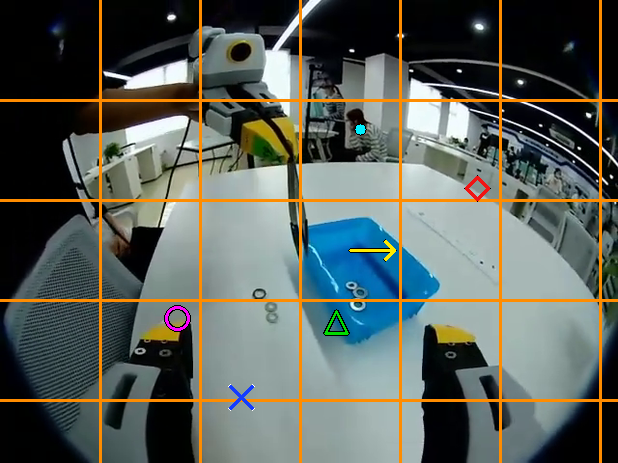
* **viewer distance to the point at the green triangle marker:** 21.7 cm
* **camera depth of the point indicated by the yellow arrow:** 26.8 cm
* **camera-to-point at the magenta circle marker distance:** 20.1 cm
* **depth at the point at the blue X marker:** 13.8 cm
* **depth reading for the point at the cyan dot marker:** 191.7 cm
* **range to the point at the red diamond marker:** 176.6 cm
